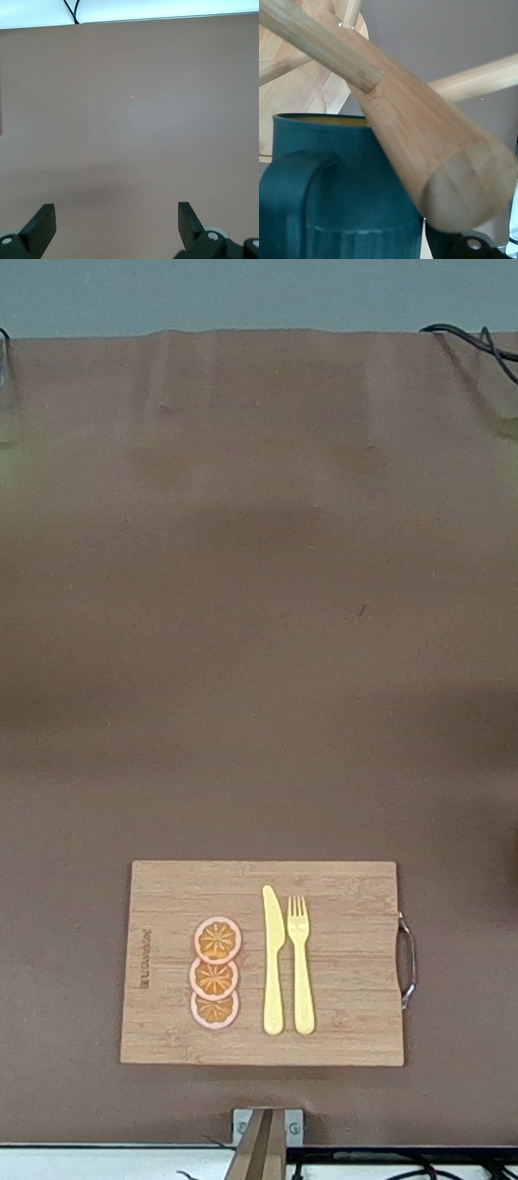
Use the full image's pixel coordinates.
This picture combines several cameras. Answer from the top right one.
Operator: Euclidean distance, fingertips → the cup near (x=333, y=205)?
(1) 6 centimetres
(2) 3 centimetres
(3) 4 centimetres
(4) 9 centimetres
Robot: 1
